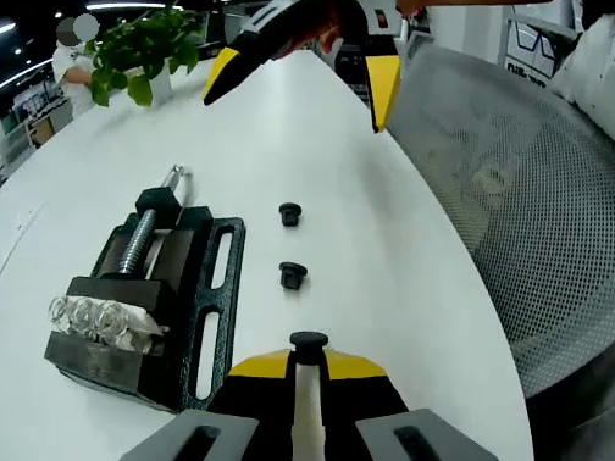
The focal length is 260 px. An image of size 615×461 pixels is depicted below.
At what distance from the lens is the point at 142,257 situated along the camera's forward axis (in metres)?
0.146

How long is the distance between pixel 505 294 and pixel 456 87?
0.838 ft

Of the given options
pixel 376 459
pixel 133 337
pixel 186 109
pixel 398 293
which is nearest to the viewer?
pixel 376 459

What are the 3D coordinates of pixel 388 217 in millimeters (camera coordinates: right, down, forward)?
(71, -12, 220)

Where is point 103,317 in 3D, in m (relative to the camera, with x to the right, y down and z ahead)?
(-0.099, 0.041, 0.091)

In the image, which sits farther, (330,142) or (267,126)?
(267,126)

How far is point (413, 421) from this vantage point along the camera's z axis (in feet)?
0.170

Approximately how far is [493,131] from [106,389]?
0.389 meters

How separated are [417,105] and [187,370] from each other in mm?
395

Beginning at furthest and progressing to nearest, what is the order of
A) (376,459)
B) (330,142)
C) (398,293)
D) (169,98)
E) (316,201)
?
(169,98) > (330,142) > (316,201) > (398,293) > (376,459)

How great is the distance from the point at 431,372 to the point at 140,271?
0.193 metres

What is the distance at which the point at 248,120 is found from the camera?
404 mm

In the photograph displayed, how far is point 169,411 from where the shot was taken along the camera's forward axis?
0.099 metres

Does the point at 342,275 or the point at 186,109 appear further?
the point at 186,109

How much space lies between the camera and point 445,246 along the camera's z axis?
0.639ft

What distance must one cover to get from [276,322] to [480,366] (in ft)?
0.444

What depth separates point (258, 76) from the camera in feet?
2.444

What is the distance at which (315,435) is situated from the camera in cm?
9.8

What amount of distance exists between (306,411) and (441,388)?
78mm

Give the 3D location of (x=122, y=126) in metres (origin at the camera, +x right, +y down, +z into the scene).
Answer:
(-0.450, -0.263, 0.477)

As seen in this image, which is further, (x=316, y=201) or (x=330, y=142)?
(x=330, y=142)

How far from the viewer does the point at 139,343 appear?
0.095 m

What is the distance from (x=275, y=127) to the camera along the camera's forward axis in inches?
14.68
